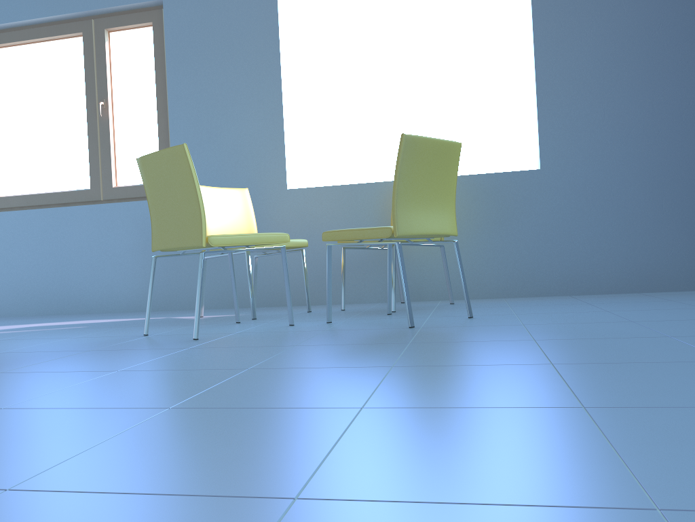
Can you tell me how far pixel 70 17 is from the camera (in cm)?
402

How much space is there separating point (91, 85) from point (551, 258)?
312 centimetres

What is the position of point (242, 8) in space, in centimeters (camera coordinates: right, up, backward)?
(-65, 156, -371)

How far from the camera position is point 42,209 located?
4013 millimetres

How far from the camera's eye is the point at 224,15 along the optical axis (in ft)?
12.3

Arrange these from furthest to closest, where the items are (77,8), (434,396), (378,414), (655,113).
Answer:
(77,8)
(655,113)
(434,396)
(378,414)

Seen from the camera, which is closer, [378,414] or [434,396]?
[378,414]

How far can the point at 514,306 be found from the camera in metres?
2.85

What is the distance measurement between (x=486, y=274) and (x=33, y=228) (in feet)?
9.73

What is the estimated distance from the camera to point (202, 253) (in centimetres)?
217

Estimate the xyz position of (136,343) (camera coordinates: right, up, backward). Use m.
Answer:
(-0.75, -0.29, -2.13)

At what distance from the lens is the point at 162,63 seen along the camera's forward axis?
3.88 metres

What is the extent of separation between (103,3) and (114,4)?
0.26 ft

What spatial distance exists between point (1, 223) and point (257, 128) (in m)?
1.91

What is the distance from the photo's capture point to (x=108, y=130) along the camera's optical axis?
13.0 ft

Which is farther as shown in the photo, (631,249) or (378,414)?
(631,249)

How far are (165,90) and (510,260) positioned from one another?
2.41 metres

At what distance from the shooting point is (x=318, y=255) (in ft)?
11.9

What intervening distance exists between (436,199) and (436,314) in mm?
574

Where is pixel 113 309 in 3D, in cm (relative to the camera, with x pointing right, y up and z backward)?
(-152, -32, -391)

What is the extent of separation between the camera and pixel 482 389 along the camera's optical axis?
111 centimetres

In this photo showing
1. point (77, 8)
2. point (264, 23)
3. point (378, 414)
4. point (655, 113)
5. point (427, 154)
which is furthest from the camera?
point (77, 8)
